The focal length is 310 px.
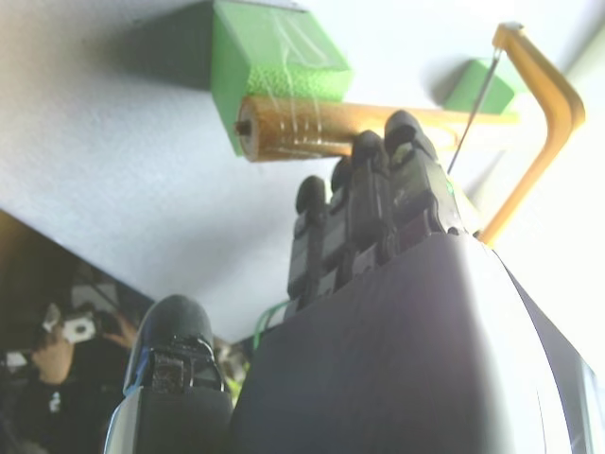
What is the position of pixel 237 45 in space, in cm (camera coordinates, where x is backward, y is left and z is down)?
(-14.7, 4.1, -9.3)

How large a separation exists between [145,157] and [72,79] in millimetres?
65

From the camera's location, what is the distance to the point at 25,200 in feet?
0.68

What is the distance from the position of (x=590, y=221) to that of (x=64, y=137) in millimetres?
582

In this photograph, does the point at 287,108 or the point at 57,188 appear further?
the point at 57,188

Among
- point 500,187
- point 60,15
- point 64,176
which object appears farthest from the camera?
point 500,187

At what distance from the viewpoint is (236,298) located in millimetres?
531

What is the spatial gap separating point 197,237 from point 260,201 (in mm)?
79

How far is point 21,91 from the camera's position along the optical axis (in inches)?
6.10

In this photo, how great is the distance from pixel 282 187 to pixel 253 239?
0.10 metres

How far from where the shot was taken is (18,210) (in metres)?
0.21

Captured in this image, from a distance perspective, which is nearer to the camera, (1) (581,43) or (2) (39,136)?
(2) (39,136)

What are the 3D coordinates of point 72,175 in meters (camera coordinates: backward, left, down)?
(-0.207, 0.169, -0.045)

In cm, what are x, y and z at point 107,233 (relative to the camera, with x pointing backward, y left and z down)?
(-26.9, 18.7, -0.7)

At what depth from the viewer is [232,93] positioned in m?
0.17

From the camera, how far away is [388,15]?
21.8cm

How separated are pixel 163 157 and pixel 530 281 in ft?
1.89

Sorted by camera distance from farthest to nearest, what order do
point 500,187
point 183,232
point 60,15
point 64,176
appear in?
point 500,187 → point 183,232 → point 64,176 → point 60,15

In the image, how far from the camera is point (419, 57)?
26.1 centimetres

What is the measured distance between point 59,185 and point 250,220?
0.17 meters

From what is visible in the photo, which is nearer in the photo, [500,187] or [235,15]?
[235,15]

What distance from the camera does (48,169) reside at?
0.645ft

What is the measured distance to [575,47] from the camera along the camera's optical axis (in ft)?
1.14
